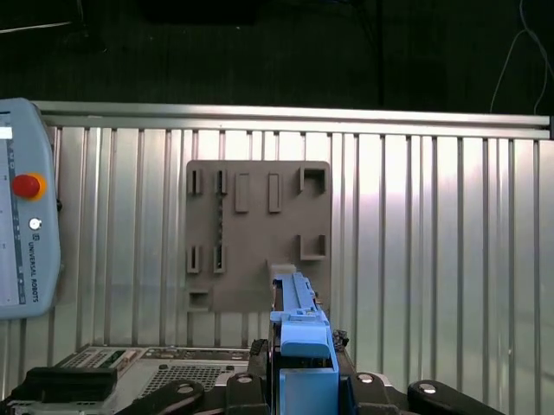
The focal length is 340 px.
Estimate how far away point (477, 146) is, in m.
0.515
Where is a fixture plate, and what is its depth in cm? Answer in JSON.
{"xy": [258, 234], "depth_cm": 48.9}
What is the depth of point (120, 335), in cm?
48.7
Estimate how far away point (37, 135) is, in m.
0.451
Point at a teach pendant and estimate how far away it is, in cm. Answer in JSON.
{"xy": [26, 234], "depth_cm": 45.0}
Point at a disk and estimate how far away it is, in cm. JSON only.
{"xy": [299, 316], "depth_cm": 15.0}
